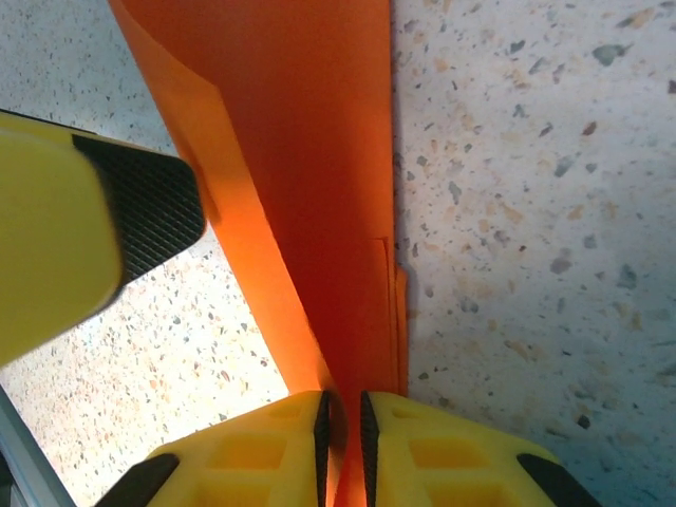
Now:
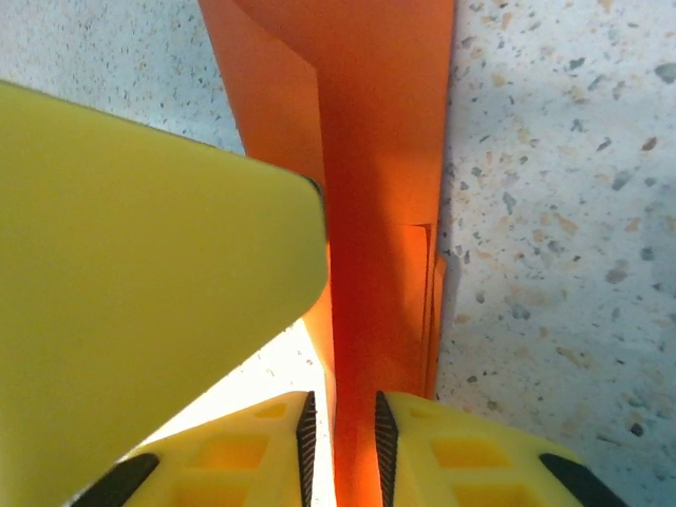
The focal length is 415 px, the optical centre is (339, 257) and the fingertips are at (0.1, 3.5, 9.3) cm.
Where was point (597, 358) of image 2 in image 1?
[544, 350]
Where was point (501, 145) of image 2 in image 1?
[445, 132]
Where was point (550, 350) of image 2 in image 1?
[499, 343]
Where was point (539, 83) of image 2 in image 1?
[481, 68]
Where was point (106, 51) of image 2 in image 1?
[49, 41]
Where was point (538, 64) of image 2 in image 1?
[479, 48]
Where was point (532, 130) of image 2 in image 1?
[476, 116]
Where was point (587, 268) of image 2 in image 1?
[533, 258]
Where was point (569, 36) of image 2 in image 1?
[510, 18]
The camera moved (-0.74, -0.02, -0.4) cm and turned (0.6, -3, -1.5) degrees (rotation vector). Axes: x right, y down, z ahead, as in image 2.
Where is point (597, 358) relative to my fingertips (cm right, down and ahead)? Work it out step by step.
In image 1: (544, 350)
Lens distortion: small
With the camera's turn undone = (544, 350) rotated by (-0.6, 3, 1.5) degrees = (570, 363)
Disparity in x = 570 - 597 = -27 px
Pixels from centre = 570 - 339 = 231 px
Depth = (focal length * move right - pixels from centre * move ahead) / disparity = (415 * (-0.74) - 231 * (-0.4)) / (-27) = (-307.1 - (-92.4)) / (-27) = -214.7 / (-27) = 8.0 cm
Right of the camera = (x - centre x) * depth / focal length = (597 - 339) * 8.0 / 415 = 5.0 cm
Down from the camera = (y - centre y) * depth / focal length = (358 - 257) * 8.0 / 415 = 1.9 cm
Offset = (right, down, depth) - fingertips = (5.0, 1.9, 8.0) - (0.1, 3.5, 9.3) = (4.9, -1.6, -1.3) cm
Is that point where the fingertips would close? no
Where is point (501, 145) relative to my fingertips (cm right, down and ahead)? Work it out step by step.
In image 1: (445, 132)
Lens distortion: small
With the camera's turn undone = (445, 132) rotated by (-0.6, 3, 1.5) degrees = (471, 138)
Disparity in x = 471 - 501 = -30 px
Pixels from centre = 471 - 339 = 132 px
Depth = (focal length * move right - pixels from centre * move ahead) / disparity = (415 * (-0.74) - 132 * (-0.4)) / (-30) = (-307.1 - (-52.8)) / (-30) = -254.3 / (-30) = 8.5 cm
Right of the camera = (x - centre x) * depth / focal length = (501 - 339) * 8.5 / 415 = 3.3 cm
Down from the camera = (y - centre y) * depth / focal length = (145 - 257) * 8.5 / 415 = -2.3 cm
Offset = (right, down, depth) - fingertips = (3.3, -2.3, 8.5) - (0.1, 3.5, 9.3) = (3.2, -5.8, -0.8) cm
Is that point where the fingertips would close? no
